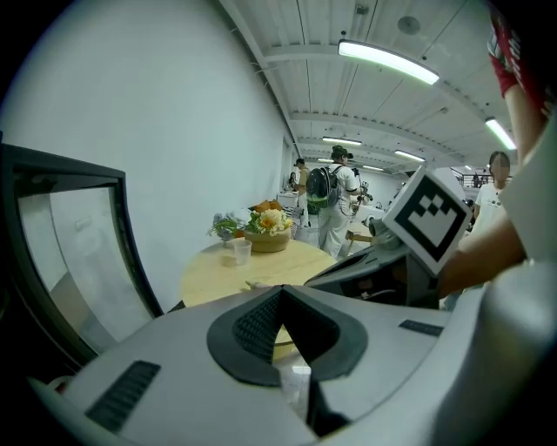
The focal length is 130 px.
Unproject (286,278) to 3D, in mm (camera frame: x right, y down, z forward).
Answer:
(21, 188, 412)

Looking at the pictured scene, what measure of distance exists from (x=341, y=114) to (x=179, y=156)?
323.9 cm

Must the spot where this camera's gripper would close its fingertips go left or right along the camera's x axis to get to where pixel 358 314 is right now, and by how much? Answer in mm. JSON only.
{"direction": "right", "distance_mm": 33}

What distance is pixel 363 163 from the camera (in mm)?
3981

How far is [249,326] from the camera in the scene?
6.4cm

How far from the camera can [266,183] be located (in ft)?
7.890

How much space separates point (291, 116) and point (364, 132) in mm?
2004

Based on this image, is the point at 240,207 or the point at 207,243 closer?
the point at 207,243

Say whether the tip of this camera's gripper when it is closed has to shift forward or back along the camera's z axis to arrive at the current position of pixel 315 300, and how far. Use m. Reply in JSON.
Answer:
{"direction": "back", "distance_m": 0.033}

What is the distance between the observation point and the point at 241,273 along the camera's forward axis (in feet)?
1.351

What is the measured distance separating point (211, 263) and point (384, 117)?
12.396 feet

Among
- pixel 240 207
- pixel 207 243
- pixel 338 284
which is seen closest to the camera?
pixel 338 284

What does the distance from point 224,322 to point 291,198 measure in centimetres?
309.4

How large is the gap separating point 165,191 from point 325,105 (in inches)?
123.72

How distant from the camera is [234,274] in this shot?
1.318 ft

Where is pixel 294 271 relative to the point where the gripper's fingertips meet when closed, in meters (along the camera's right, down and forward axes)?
(0.044, 0.128, 0.344)

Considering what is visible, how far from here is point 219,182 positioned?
115.0cm

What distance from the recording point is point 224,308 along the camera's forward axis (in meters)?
0.066

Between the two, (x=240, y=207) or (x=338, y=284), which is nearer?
(x=338, y=284)

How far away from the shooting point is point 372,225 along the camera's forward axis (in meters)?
0.141

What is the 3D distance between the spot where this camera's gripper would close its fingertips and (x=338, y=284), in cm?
5.2

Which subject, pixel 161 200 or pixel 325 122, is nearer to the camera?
pixel 161 200

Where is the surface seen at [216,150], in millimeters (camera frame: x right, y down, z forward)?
(-562, -625, 1006)

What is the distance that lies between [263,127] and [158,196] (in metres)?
1.876

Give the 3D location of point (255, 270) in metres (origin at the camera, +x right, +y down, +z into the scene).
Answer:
(-0.087, 0.173, 0.440)

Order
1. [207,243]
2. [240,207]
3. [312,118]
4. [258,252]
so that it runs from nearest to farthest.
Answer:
[258,252], [207,243], [240,207], [312,118]

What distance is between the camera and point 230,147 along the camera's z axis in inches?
46.74
